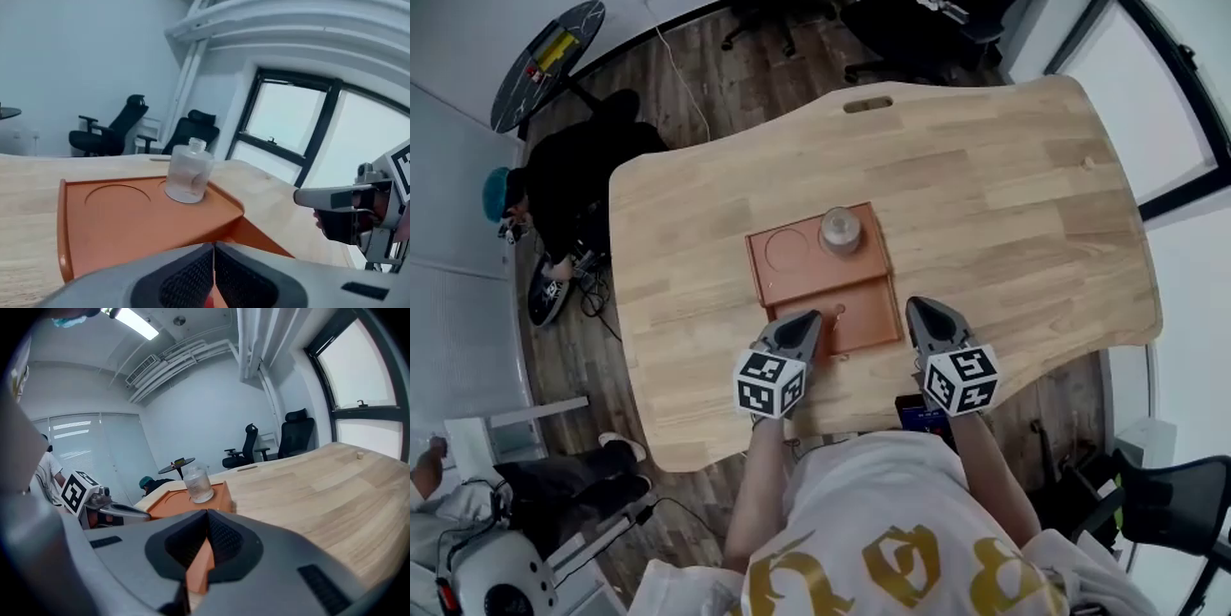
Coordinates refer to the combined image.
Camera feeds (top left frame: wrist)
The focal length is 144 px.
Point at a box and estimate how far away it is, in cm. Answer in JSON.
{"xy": [128, 223], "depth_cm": 13.6}
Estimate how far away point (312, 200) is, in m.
0.163
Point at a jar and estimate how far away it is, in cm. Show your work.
Position in the image: (188, 173)
Endpoints: (182, 201), (197, 138)
Size in the image = √((197 − 182)² + (201 − 138)²) = 65 px
True size ≈ 9.3 cm
Depth = focal length × true size / size in the image = 144 × 9.3 / 65 = 20.6 cm
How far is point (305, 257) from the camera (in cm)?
26.4
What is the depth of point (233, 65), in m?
1.438
